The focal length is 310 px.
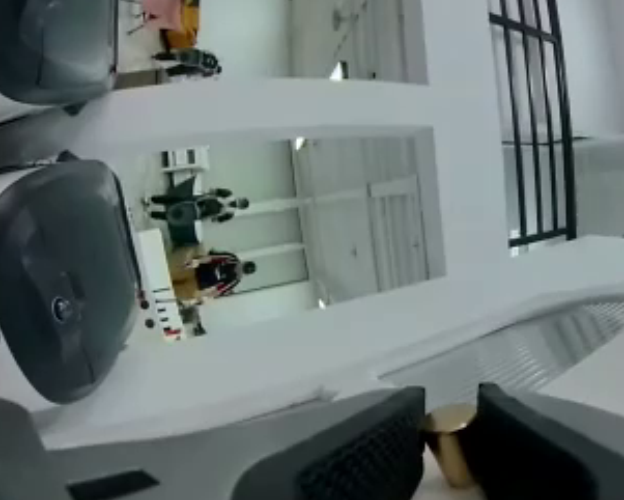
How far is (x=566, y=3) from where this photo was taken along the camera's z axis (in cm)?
176.7

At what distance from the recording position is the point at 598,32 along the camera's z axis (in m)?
1.842

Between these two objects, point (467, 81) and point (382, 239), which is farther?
point (382, 239)

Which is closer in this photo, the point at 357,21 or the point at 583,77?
the point at 583,77

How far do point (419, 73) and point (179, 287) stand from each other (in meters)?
4.919

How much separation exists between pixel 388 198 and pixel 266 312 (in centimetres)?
507.4

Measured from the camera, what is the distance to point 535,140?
5.686 feet

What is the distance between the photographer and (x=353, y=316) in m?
1.231

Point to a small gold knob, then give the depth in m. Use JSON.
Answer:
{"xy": [452, 445], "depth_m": 0.092}

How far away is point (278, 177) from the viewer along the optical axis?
6477 mm

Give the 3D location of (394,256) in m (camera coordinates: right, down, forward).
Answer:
(0.699, 0.058, 2.669)

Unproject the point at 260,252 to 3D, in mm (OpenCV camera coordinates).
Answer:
(-1066, 44, 6885)

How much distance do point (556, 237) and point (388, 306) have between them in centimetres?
160.0

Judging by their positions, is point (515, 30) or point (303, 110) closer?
point (303, 110)

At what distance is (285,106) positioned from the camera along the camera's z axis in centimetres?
129.4

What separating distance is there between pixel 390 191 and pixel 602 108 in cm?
246.7

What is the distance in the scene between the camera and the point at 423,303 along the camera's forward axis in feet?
3.884

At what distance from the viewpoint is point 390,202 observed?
2556 millimetres
